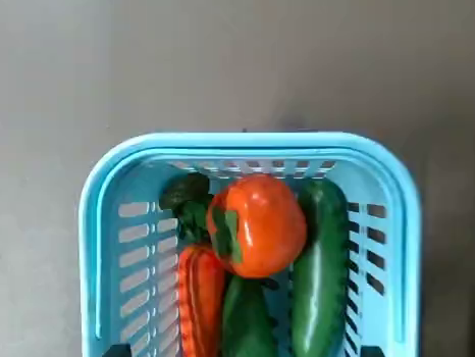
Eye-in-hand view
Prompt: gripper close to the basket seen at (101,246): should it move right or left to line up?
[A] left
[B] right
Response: [A]

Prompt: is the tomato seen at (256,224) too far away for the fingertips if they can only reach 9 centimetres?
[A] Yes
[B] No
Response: [A]

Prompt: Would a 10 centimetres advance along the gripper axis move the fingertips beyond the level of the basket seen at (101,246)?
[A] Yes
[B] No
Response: [A]

